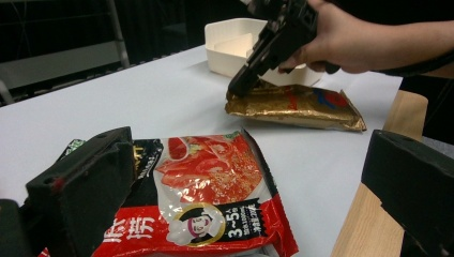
**Question:** Estimate the actual length of the gold packet. Measure in cm.
**Answer:** About 18.5 cm

**Question:** Depth reading at the gold packet? Measure in cm.
**Answer:** About 31.4 cm

